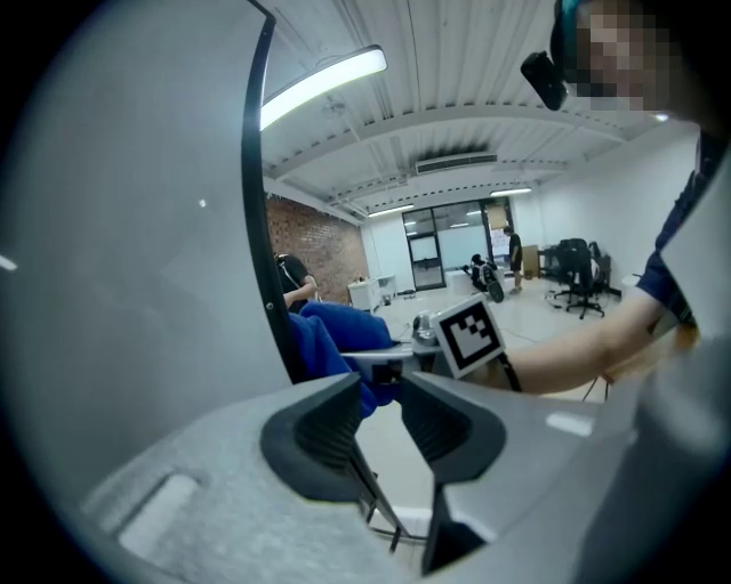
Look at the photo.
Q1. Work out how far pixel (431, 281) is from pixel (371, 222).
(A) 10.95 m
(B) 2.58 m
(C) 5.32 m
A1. B

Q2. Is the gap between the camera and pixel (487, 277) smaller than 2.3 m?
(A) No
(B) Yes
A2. A

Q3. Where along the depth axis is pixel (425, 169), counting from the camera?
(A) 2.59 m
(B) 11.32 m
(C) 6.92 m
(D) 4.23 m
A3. A

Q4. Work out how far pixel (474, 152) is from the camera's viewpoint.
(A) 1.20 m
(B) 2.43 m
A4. B

